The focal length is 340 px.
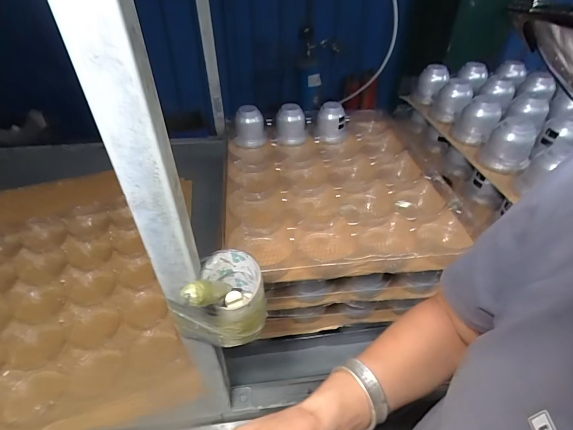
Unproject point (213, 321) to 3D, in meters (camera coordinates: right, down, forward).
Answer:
(-0.085, 0.123, 0.390)

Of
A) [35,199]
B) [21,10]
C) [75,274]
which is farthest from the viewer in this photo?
[35,199]

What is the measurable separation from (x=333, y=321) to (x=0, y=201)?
1152mm

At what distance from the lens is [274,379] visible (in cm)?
67.9

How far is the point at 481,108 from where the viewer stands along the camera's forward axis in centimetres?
68.8

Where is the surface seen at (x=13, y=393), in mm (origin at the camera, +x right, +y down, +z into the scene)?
(-514, 337, 633)

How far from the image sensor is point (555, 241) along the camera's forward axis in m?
0.24

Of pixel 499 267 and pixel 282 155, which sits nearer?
pixel 499 267

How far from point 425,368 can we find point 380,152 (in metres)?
0.59

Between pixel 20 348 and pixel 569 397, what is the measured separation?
912 mm

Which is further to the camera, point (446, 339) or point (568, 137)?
point (568, 137)

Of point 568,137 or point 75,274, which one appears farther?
point 75,274

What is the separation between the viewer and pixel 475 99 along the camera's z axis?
0.70m

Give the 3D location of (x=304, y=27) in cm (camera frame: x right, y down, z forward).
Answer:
(10.3, -105.0, 187.9)

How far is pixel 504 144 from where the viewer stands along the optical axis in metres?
0.63

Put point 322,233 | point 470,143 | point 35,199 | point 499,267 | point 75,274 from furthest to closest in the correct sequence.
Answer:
point 35,199, point 75,274, point 470,143, point 322,233, point 499,267

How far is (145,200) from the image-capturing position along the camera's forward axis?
0.29 meters

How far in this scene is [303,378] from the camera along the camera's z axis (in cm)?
67.8

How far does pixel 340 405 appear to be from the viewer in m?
0.32

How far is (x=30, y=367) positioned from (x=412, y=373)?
0.74m

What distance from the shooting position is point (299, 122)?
2.792 ft

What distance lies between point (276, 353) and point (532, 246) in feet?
1.89

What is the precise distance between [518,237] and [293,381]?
0.54 m
